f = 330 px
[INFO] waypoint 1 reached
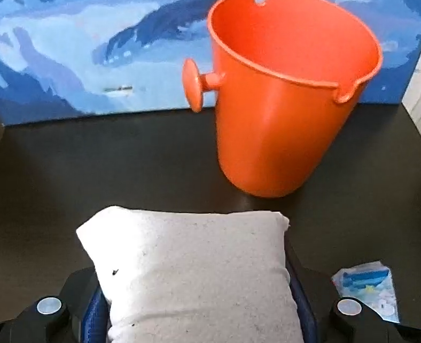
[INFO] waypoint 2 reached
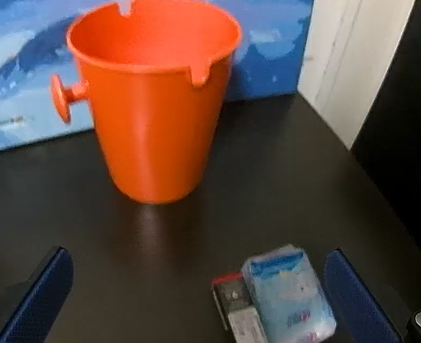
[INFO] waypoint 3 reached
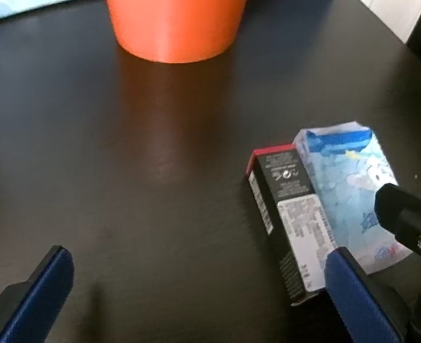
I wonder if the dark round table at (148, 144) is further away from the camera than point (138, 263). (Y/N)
Y.
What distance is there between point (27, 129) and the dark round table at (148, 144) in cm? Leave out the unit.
7.4
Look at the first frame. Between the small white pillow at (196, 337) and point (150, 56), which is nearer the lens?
small white pillow at (196, 337)
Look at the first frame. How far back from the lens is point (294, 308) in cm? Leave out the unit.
8.1
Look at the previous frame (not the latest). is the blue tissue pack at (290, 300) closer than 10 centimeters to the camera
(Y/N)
N.
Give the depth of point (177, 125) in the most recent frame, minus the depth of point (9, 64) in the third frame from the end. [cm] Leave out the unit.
-9.0
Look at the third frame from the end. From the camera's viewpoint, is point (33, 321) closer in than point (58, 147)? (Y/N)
Y.
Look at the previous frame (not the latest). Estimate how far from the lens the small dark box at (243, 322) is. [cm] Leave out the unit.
20.4
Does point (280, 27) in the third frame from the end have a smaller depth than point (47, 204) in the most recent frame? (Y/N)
N.
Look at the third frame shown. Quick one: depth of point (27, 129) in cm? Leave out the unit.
16.9
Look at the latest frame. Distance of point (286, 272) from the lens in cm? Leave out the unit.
13.2
